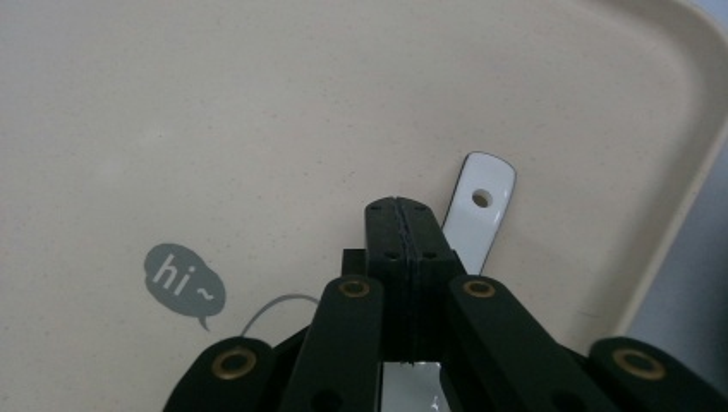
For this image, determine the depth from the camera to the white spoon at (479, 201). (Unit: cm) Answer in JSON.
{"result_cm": 12.4}
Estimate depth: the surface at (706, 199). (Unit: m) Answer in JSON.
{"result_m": 0.122}
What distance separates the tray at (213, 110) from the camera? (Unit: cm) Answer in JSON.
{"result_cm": 13.9}
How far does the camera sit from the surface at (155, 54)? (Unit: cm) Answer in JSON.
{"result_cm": 14.8}
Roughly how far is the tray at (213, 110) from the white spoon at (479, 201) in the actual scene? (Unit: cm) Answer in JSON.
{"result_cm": 10.1}
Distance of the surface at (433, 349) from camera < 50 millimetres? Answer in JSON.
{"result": false}
